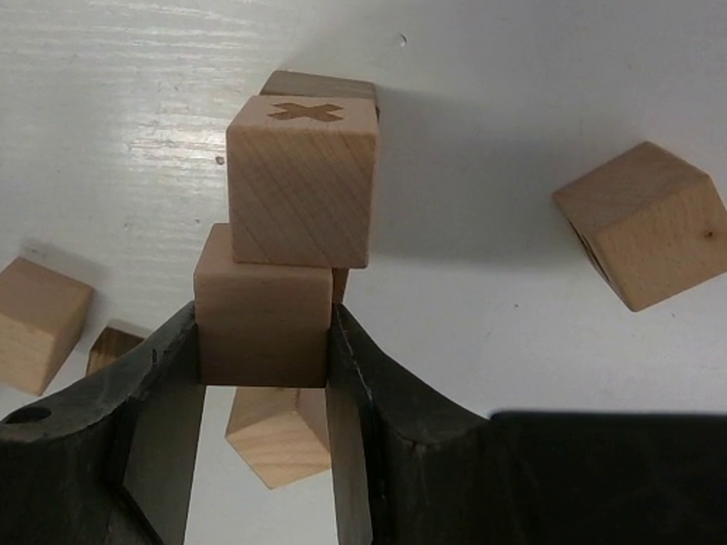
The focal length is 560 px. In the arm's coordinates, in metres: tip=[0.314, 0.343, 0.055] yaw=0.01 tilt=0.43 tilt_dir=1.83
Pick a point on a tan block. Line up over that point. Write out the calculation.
Tan block: pixel (26, 319)
Where the gripper would land: (266, 315)
Gap right in the picture ~ -0.079 m
Gap up in the picture ~ -0.016 m
Picture right, in the arm's axes = (cos(yaw), sin(yaw)) = (cos(0.01), sin(0.01)) = (1.000, 0.010)
Picture up, in the arm's axes = (-sin(yaw), cos(yaw)) = (-0.010, 1.000)
Move = gap right * picture right + gap up * picture up = -0.079 * (1.000, 0.010) + (-0.016) * (-0.010, 1.000) = (-0.079, -0.017) m
Target = tip + move = (0.314, 0.343) + (-0.079, -0.017) = (0.235, 0.326) m
Length of the move = sqrt((-0.079)**2 + (-0.017)**2) = 0.081 m
Lined up to begin with (within 0.02 m)? 0.081 >= 0.02, so no
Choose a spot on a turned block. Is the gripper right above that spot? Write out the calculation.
Turned block: pixel (647, 215)
Where the gripper would land: (266, 315)
Gap right in the picture ~ 0.095 m
Gap up in the picture ~ 0.028 m
Picture right, in the arm's axes = (cos(yaw), sin(yaw)) = (cos(0.01), sin(0.01)) = (1.000, 0.010)
Picture up, in the arm's axes = (-sin(yaw), cos(yaw)) = (-0.010, 1.000)
Move = gap right * picture right + gap up * picture up = 0.095 * (1.000, 0.010) + 0.028 * (-0.010, 1.000) = (0.095, 0.029) m
Target = tip + move = (0.314, 0.343) + (0.095, 0.029) = (0.409, 0.372) m
Length of the move = sqrt(0.095**2 + 0.029**2) = 0.099 m
Lined up (within 0.02 m)? 0.099 >= 0.02, so no
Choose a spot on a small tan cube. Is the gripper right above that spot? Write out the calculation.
Small tan cube: pixel (277, 429)
Where the gripper would land: (266, 315)
Gap right in the picture ~ 0.000 m
Gap up in the picture ~ -0.054 m
Picture right, in the arm's axes = (cos(yaw), sin(yaw)) = (cos(0.01), sin(0.01)) = (1.000, 0.010)
Picture up, in the arm's axes = (-sin(yaw), cos(yaw)) = (-0.010, 1.000)
Move = gap right * picture right + gap up * picture up = 0.000 * (1.000, 0.010) + (-0.054) * (-0.010, 1.000) = (0.001, -0.054) m
Target = tip + move = (0.314, 0.343) + (0.001, -0.054) = (0.315, 0.289) m
Length of the move = sqrt(0.001**2 + (-0.054)**2) = 0.054 m
Lined up (within 0.02 m)? 0.054 >= 0.02, so no
